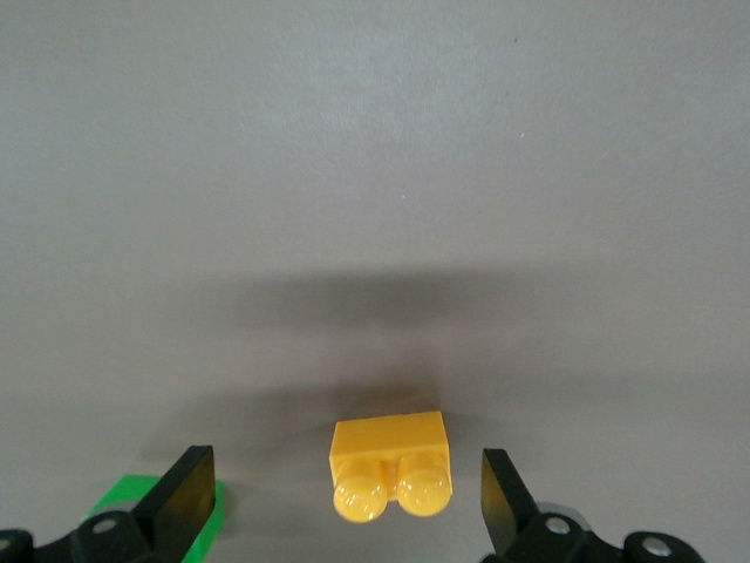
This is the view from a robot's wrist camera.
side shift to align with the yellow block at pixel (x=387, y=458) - 1.5 cm right
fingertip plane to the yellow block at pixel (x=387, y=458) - 6.8 cm
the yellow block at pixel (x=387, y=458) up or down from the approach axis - down
